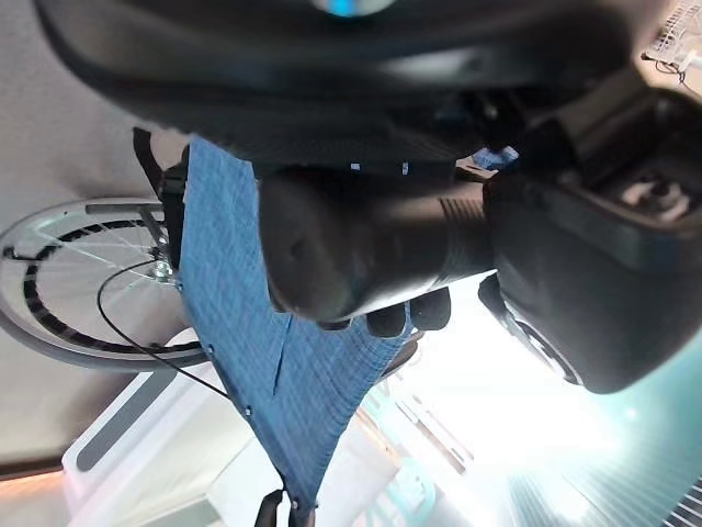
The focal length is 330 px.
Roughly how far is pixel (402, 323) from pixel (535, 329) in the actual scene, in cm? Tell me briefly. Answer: The actual distance between pixel (402, 323) and pixel (535, 329) is close to 7 cm.
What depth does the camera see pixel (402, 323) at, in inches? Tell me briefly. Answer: The distance between the lens and pixel (402, 323) is 6 in.
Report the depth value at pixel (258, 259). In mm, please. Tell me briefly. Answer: Pixel (258, 259) sits 300 mm from the camera.
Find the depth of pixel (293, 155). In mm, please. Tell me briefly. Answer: In camera coordinates, pixel (293, 155) has a depth of 69 mm.
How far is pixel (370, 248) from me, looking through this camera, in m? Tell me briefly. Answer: Pixel (370, 248) appears at a camera distance of 0.06 m.
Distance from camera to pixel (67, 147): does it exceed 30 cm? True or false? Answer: true
